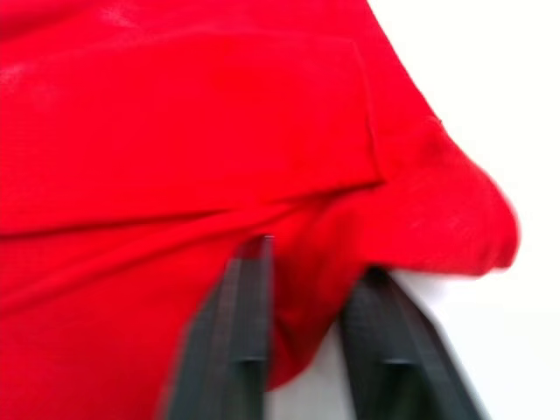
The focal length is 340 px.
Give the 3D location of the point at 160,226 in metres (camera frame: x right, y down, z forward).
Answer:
(-0.035, 0.006, 0.100)

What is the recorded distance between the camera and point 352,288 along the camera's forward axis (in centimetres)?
6.7

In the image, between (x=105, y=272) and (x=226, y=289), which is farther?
(x=105, y=272)

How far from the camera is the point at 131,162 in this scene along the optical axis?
0.11 meters

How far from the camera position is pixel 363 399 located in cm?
6.8

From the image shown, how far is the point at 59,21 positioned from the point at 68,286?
10.5 cm

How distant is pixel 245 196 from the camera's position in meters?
0.10

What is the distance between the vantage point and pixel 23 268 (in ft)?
0.32

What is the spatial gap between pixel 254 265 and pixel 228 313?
0.01 metres

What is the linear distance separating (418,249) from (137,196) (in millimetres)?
77

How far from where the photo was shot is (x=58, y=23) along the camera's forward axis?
13.3 centimetres

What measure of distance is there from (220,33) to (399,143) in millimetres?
77

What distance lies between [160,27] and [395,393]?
0.14m

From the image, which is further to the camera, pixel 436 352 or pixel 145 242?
pixel 145 242

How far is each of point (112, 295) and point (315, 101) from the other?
0.277ft

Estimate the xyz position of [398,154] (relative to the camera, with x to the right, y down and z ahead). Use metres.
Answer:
(0.034, -0.015, 0.099)

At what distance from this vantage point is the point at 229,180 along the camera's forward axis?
104 mm

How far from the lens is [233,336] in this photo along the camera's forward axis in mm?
61

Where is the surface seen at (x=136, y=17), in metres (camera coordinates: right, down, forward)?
(-0.056, -0.074, 0.134)

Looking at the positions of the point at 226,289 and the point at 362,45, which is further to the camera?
the point at 362,45

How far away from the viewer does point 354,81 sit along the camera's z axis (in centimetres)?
11.3
